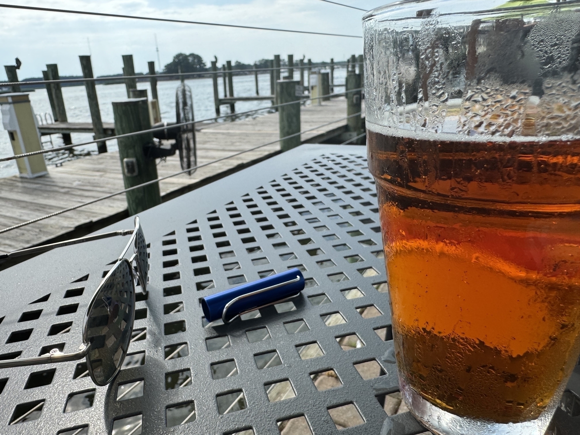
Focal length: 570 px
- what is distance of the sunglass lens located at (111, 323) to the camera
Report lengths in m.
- 0.27 meters
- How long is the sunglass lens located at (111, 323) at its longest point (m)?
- 0.06 meters
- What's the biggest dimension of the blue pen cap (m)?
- 0.06 meters
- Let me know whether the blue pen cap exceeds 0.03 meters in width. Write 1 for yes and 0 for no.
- 0
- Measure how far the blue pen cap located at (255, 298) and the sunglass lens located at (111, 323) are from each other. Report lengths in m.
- 0.07 meters
